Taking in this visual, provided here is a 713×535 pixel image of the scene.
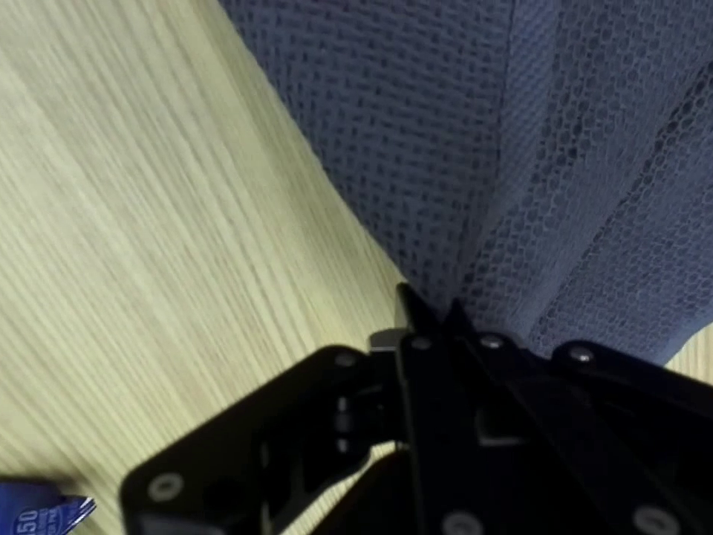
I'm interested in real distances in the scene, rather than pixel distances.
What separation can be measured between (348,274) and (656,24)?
0.468ft

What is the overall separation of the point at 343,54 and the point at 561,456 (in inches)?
4.57

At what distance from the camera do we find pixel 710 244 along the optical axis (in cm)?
22.2

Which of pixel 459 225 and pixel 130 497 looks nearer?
pixel 130 497

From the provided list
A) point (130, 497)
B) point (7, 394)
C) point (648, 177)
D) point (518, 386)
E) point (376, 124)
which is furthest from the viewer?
point (7, 394)

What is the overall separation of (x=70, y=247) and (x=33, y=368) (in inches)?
2.56

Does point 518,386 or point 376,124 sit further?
point 376,124

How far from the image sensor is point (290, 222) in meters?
0.220

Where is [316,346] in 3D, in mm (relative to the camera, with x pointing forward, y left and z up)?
(252, 19, -37)

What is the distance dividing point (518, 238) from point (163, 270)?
14.0 cm

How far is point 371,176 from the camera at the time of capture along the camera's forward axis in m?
0.156

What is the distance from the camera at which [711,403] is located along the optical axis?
0.107 m

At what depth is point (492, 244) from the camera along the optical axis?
173mm

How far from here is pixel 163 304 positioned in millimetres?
229

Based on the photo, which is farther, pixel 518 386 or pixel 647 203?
pixel 647 203

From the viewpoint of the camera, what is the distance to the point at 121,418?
0.833 feet

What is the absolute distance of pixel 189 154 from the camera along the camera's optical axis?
0.200 meters

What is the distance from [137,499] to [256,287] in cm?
15.4

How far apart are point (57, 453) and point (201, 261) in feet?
0.424

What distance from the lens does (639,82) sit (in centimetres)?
19.0

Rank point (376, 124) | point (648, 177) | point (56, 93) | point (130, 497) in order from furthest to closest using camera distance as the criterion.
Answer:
1. point (648, 177)
2. point (56, 93)
3. point (376, 124)
4. point (130, 497)

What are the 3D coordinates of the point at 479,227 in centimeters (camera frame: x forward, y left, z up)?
(16.3, -3.6, 1.2)

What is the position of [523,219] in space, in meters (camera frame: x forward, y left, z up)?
(0.179, -0.054, 0.016)
